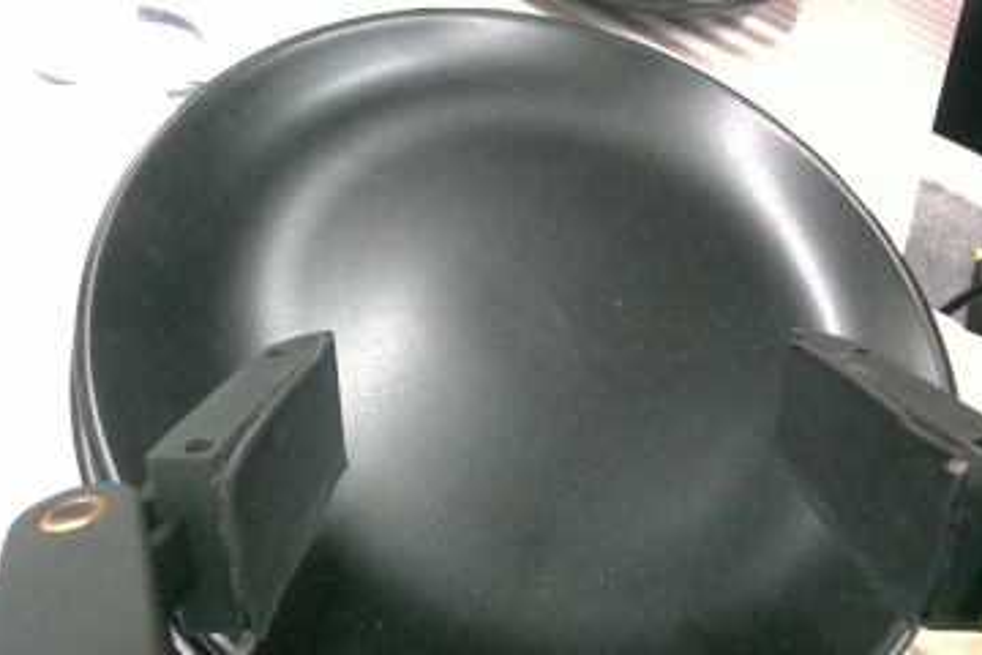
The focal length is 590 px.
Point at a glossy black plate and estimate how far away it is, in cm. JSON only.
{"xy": [465, 186], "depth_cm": 17.9}
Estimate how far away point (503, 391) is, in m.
0.150
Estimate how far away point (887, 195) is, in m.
0.255
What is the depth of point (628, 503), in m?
0.141
